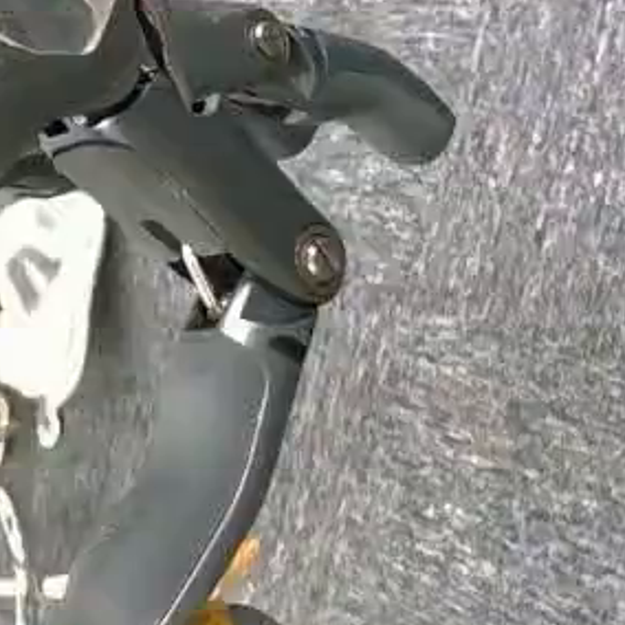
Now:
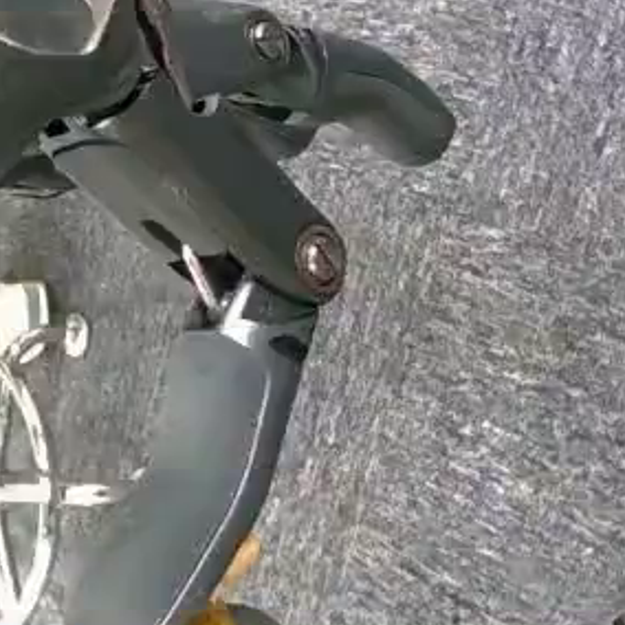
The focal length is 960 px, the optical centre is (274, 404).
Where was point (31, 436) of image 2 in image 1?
[6, 526]
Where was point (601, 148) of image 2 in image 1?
[542, 240]
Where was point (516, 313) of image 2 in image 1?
[470, 398]
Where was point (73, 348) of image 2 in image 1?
[46, 439]
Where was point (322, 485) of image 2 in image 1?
[293, 569]
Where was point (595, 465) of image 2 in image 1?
[554, 544]
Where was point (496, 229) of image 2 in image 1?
[447, 318]
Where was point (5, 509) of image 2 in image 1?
out of view
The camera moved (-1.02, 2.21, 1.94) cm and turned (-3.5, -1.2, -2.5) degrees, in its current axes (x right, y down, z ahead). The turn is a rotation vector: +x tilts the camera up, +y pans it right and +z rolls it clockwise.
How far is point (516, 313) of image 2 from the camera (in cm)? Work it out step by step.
In image 1: (470, 398)
Lens distortion: small
Without the rotation = (470, 398) rotated by (3.5, 1.2, 2.5) degrees = (493, 348)
Parallax in y = 348 - 313 = 35 px
Pixels from centre = 348 - 404 = -56 px
Depth = (focal length * move down - pixels from centre * move ahead) / parallax = (960 * 2.21 - (-56) * 1.94) / 35 = (2121.6 - (-108.64)) / 35 = 2230.24 / 35 = 63.7 cm
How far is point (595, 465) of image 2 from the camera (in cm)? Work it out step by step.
In image 1: (554, 544)
Lens distortion: small
Without the rotation = (554, 544) rotated by (3.5, 1.2, 2.5) degrees = (569, 498)
Parallax in y = 498 - 465 = 33 px
Pixels from centre = 498 - 404 = 94 px
Depth = (focal length * move down - pixels from centre * move ahead) / parallax = (960 * 2.21 - 94 * 1.94) / 33 = (2121.6 - 182.36) / 33 = 1939.24 / 33 = 58.8 cm
